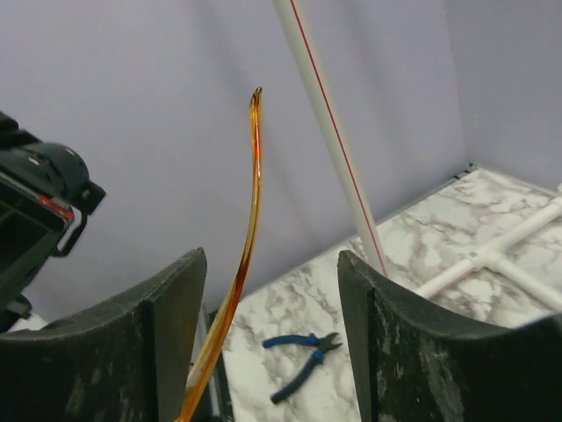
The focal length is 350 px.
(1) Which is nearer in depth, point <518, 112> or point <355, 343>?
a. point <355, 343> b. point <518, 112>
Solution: a.
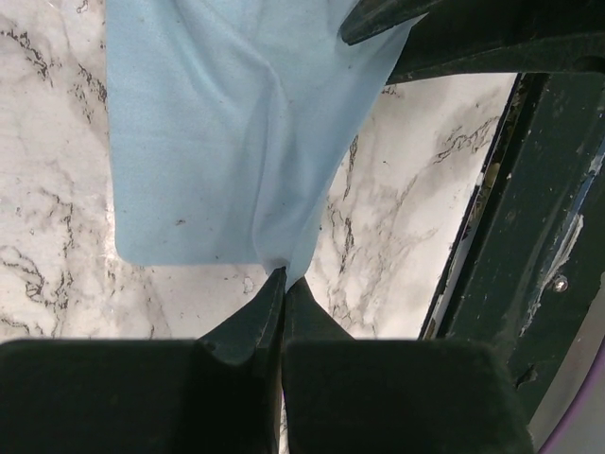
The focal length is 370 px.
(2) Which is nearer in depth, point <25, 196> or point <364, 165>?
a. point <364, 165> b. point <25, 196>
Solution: b.
